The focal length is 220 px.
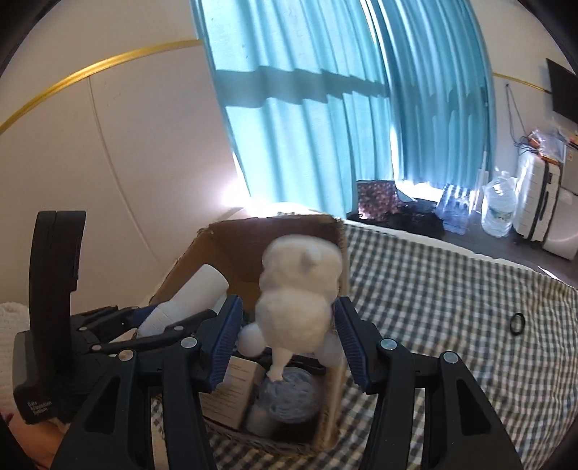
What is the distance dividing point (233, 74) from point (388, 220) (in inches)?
46.10

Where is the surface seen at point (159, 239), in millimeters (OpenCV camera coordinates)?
(-323, -8, 492)

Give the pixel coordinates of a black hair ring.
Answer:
(517, 323)

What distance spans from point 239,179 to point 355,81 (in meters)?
1.092

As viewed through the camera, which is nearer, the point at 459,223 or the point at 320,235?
the point at 320,235

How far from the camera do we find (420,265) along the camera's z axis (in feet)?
1.105

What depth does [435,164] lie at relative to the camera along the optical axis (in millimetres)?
1504

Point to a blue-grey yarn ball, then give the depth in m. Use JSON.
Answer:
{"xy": [289, 394], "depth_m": 0.182}

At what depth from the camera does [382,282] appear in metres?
0.341

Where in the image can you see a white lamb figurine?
(296, 289)

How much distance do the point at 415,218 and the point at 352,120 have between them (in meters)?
0.731

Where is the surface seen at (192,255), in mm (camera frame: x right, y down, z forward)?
(-149, 19, 321)

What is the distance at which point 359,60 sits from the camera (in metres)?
1.030

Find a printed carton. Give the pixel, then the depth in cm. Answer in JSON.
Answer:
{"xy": [235, 390], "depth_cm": 18.1}

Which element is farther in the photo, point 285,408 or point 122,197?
point 122,197

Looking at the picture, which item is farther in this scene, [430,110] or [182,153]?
[430,110]

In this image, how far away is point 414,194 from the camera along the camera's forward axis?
1.593 m

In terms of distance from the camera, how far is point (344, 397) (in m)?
0.219

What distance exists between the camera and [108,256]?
38.6 centimetres

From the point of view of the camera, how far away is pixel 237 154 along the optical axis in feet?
2.259

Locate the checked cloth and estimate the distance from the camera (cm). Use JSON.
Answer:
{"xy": [451, 289], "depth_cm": 28.4}

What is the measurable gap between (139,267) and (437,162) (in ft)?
6.725
